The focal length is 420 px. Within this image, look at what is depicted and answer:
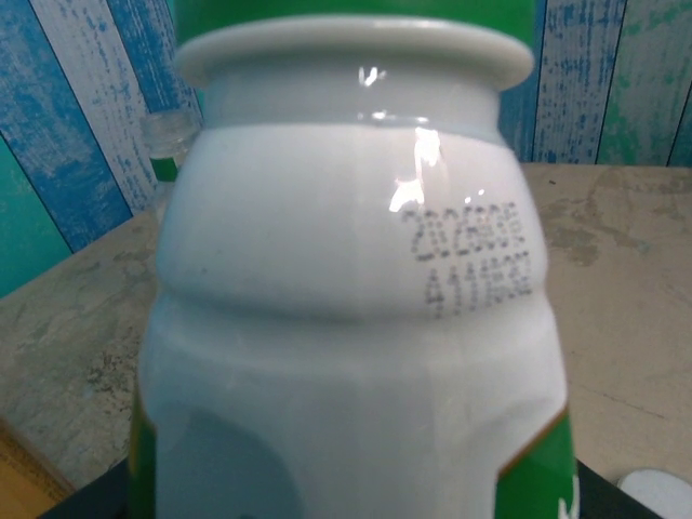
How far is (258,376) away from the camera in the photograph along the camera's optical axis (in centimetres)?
5.1

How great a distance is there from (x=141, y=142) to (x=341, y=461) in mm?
637

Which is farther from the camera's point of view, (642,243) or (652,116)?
(652,116)

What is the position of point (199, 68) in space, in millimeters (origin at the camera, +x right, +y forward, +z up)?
(-22, 63, 29)

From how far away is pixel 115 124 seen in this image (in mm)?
547

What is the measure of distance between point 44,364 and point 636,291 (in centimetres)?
47.2

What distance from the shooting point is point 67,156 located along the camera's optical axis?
498mm

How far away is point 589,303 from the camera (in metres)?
0.32

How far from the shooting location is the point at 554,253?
37.6cm

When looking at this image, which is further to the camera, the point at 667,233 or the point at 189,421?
the point at 667,233

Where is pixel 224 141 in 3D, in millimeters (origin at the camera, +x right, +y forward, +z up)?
(-17, 58, 16)

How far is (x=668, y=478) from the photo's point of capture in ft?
0.66

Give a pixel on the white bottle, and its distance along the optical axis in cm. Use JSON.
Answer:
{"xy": [357, 324], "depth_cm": 5.1}

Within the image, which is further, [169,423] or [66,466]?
[66,466]

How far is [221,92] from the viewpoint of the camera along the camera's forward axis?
61 millimetres

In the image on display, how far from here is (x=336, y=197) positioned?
0.05m

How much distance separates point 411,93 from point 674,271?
37.6cm

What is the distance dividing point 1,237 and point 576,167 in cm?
66.0
